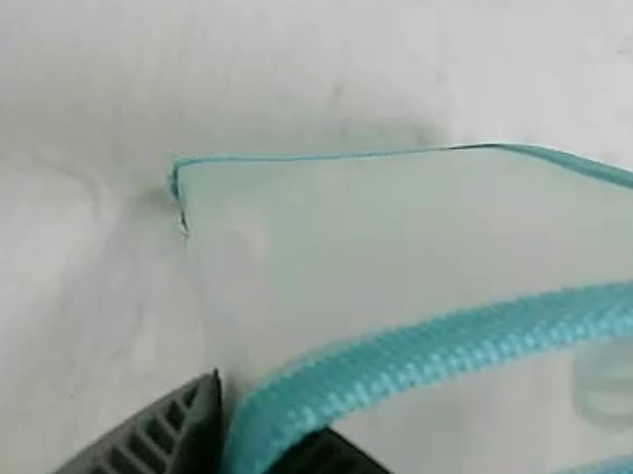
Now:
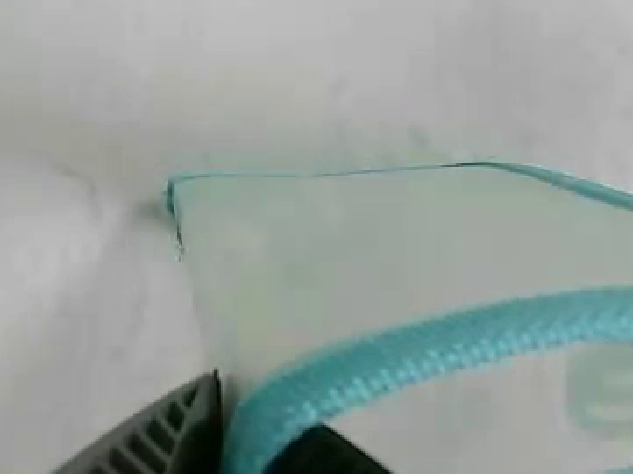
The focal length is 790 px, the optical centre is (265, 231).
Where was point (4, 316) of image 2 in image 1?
[4, 308]
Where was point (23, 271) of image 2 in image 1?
[24, 263]
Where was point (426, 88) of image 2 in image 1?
[430, 83]
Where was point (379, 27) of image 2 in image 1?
[383, 22]
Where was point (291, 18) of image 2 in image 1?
[295, 12]
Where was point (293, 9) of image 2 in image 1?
[297, 3]
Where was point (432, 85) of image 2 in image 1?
[435, 80]
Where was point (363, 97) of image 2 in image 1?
[367, 91]
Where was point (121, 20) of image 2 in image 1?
[125, 12]
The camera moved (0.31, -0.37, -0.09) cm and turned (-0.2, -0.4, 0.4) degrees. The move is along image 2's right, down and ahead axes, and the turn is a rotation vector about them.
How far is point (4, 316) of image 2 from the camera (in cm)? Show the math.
Same point in image 1: (4, 308)
Lens distortion: small
Corrected for the turn = (4, 308) rotated by (0.2, 0.4, -0.4) degrees = (11, 307)
Shift in y = 307 - 316 = -9 px, too small to triangulate
Depth by eye ≈ 30.5 cm
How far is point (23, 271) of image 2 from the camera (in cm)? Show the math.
Same point in image 1: (24, 263)
Lens distortion: small
Corrected for the turn = (24, 263) rotated by (0.2, 0.4, -0.4) degrees = (30, 262)
Shift in y = 262 - 271 = -9 px, too small to triangulate
Depth by eye ≈ 30.7 cm
